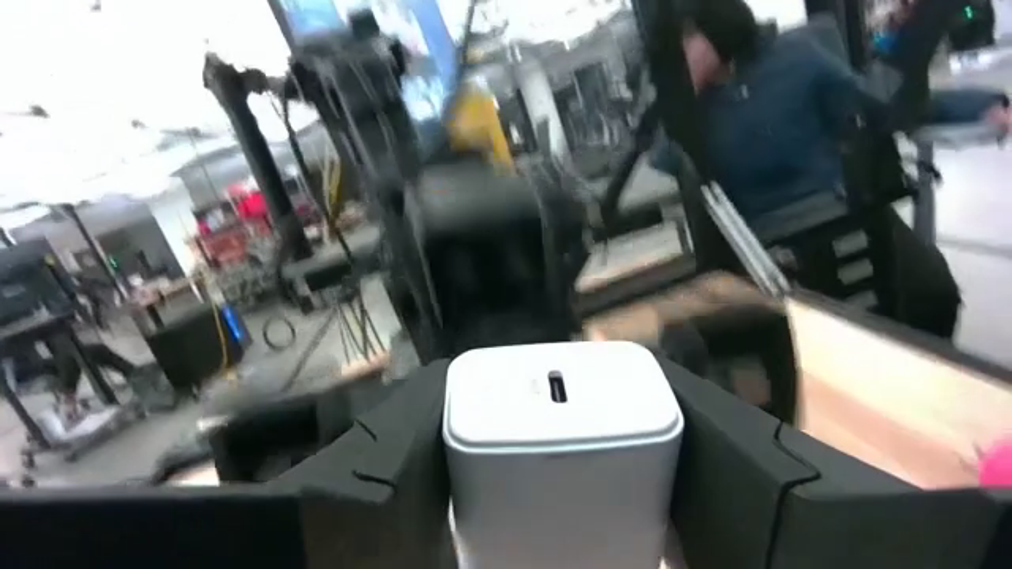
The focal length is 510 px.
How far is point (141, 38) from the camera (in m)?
3.623
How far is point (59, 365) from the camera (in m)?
3.557
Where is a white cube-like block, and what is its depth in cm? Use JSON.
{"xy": [563, 421], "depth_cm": 7.8}
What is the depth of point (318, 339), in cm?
418.1
